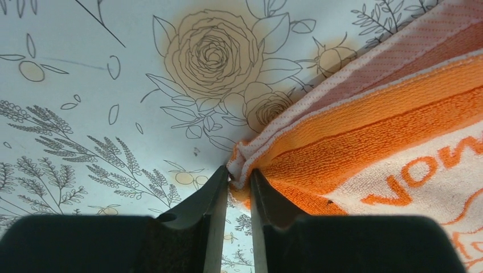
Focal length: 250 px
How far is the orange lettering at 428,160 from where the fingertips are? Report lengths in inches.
4.4 in
